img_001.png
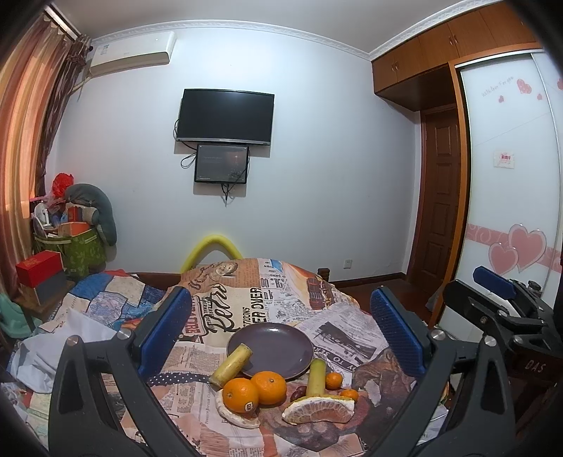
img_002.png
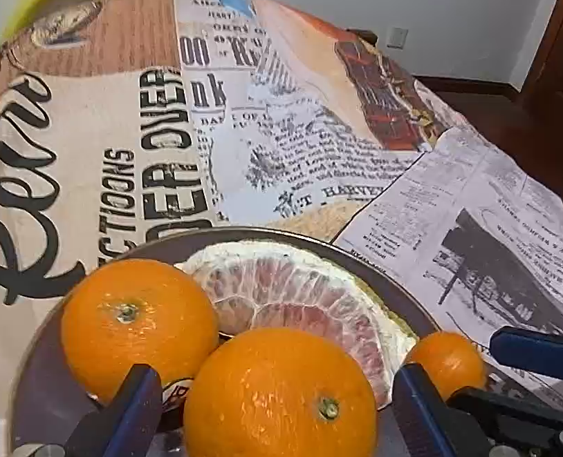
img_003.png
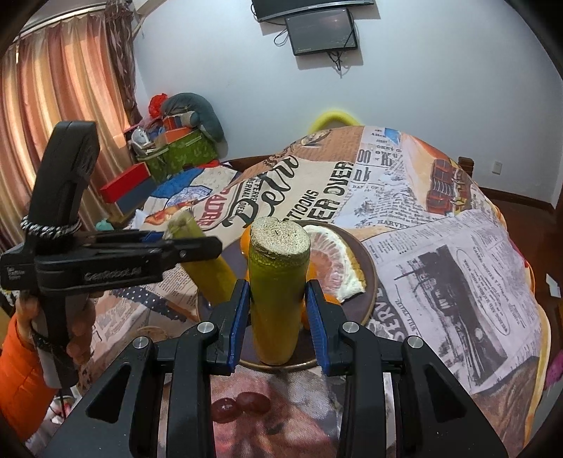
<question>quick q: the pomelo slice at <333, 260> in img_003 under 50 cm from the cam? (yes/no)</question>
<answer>Yes</answer>
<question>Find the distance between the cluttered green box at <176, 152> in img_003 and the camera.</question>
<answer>136 cm</answer>
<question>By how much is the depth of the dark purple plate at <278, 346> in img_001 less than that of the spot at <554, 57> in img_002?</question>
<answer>123 cm</answer>
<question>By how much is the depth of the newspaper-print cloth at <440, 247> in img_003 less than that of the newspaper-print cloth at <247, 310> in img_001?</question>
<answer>42 cm</answer>
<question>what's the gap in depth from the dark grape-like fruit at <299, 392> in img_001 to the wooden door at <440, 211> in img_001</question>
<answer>150 cm</answer>
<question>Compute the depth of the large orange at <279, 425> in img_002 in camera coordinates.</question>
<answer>11 cm</answer>
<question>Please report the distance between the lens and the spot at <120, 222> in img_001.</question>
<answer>141 cm</answer>
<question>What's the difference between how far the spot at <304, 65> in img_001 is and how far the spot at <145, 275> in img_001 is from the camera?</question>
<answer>60 cm</answer>
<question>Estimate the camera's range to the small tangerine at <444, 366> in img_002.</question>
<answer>15 cm</answer>
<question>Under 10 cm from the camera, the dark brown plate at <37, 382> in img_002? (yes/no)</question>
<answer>No</answer>
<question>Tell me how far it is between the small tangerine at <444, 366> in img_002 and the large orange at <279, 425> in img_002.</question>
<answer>7 cm</answer>
